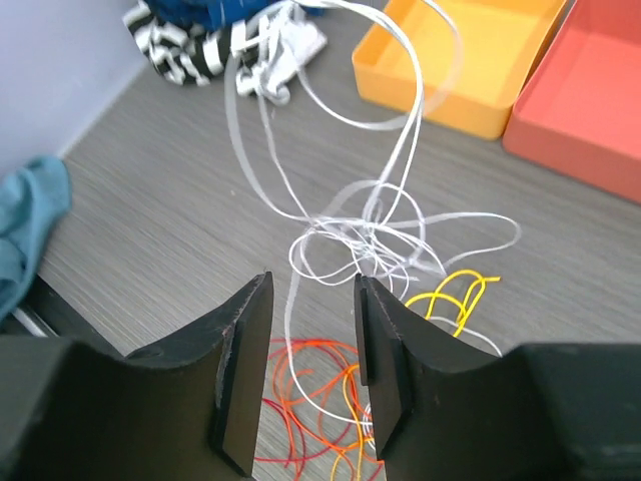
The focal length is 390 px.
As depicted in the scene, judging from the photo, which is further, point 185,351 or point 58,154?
point 58,154

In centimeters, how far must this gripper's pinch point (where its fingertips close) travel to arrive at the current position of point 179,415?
9.4

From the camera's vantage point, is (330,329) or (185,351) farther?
(330,329)

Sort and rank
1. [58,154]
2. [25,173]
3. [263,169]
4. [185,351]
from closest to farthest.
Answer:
[185,351] < [263,169] < [25,173] < [58,154]

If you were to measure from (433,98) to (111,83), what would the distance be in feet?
1.57

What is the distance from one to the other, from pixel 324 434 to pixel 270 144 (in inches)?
12.90

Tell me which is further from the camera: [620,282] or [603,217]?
[603,217]

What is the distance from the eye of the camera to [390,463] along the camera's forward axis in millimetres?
91

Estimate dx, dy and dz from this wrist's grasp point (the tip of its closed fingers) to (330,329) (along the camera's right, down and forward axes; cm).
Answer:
(1.1, 7.0, 23.7)

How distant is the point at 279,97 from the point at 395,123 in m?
0.15

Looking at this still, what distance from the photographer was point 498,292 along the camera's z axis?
36.8 cm

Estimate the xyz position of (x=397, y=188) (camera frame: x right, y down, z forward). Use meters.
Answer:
(0.081, -0.055, 0.426)

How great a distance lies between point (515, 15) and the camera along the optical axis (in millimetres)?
483

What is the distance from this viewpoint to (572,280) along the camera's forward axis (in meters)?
0.36

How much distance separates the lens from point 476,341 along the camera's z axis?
35.6 cm

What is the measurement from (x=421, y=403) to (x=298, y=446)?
1.093 ft

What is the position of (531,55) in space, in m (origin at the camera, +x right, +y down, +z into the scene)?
(0.246, -0.216, 0.456)

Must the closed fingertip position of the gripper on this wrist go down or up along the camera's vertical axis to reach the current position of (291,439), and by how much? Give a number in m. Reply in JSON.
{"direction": "down", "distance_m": 0.164}

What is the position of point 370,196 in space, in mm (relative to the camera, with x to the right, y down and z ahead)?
(53, -47, 430)

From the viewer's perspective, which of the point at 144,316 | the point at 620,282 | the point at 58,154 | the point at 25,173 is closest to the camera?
the point at 620,282

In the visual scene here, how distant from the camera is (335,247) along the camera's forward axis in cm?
41.8

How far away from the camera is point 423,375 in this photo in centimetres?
6.1

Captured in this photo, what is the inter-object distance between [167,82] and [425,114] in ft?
1.21

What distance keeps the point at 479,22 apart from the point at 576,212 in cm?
27.6

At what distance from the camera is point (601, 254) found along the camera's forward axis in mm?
363

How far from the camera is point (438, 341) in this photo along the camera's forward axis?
8.4 cm

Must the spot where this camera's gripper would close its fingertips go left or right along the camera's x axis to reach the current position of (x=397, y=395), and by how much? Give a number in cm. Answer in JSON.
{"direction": "right", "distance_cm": 1.8}
